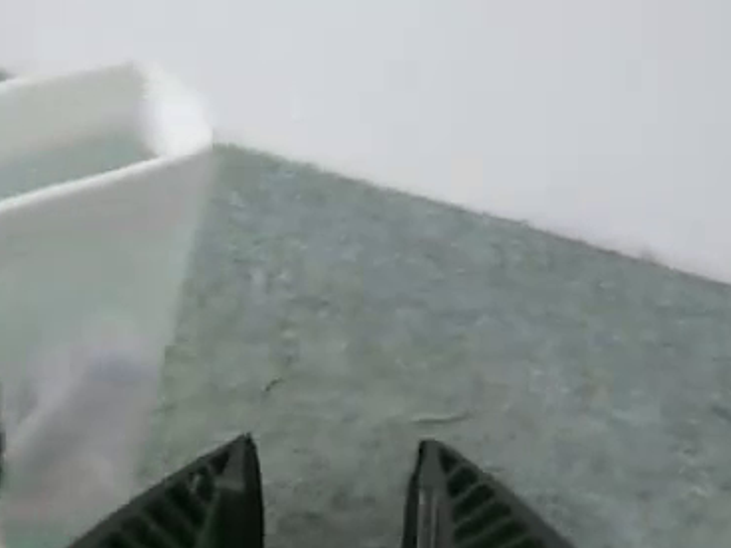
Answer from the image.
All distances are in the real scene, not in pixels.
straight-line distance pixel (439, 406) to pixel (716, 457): 12 centimeters.
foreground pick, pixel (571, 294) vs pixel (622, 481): Pixel (622, 481).
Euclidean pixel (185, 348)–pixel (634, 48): 26 centimeters.
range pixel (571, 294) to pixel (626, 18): 14 centimeters.
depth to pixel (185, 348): 43 centimeters.
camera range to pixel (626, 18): 44 centimeters.
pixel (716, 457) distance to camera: 40 centimeters.
